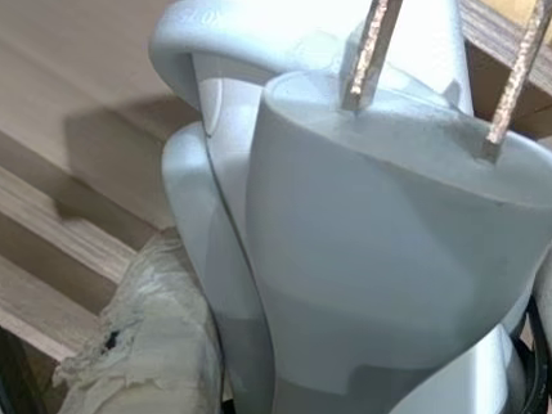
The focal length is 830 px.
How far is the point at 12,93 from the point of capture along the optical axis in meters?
0.444

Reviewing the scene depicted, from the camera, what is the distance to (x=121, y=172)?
0.445 m

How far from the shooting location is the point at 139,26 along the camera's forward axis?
0.442 meters

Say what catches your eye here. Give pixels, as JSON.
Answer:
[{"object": "plug", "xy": [400, 208]}]

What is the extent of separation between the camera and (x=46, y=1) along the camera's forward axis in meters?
0.442

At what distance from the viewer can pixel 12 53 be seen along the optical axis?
0.443 metres
